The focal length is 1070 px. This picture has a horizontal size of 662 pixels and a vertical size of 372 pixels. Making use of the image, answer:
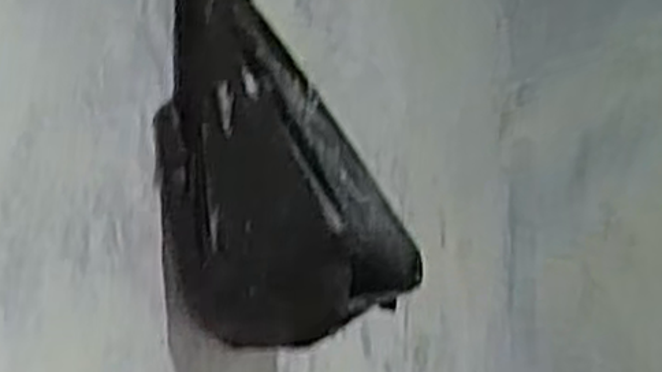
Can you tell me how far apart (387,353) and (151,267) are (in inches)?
12.69

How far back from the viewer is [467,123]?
104.0 cm

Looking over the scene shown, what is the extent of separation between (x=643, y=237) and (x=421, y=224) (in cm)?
29.0

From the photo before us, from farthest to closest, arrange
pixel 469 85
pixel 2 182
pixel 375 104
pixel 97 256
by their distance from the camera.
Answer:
pixel 469 85
pixel 375 104
pixel 97 256
pixel 2 182

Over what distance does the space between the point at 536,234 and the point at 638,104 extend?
0.168 meters

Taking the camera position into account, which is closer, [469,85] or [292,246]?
[292,246]

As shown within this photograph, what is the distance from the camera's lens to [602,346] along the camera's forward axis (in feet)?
3.624

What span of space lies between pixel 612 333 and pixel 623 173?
16.4 cm

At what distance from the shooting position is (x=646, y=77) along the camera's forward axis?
108.8 centimetres

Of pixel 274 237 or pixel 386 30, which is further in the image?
pixel 386 30

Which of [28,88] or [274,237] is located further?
[274,237]

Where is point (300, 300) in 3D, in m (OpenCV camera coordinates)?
(-0.016, 0.061, 0.565)

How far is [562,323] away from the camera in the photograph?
1119 millimetres

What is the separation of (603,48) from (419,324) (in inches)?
15.33

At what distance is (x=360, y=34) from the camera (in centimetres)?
82.0

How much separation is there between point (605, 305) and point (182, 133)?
2.136 ft

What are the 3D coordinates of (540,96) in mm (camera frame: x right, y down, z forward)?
(219, -94, 1116)

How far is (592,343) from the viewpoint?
110.8 centimetres

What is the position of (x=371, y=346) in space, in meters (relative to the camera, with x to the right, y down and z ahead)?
(0.031, 0.123, 0.821)

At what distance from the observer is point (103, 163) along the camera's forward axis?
1.760ft

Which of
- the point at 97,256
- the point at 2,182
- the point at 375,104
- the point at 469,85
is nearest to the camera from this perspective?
the point at 2,182

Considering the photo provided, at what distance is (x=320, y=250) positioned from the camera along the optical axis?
1.809ft

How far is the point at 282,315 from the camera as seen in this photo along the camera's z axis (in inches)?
22.49
